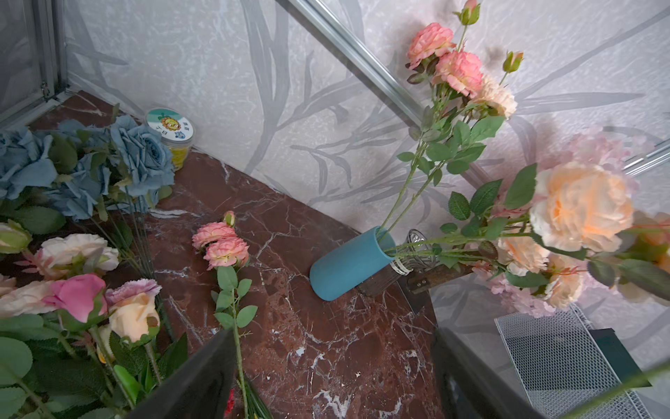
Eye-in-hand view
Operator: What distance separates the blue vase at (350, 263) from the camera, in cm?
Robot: Around 49.4 cm.
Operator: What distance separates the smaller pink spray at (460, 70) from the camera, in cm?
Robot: Around 35.4 cm.
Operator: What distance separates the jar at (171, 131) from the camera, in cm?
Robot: Around 44.6 cm.
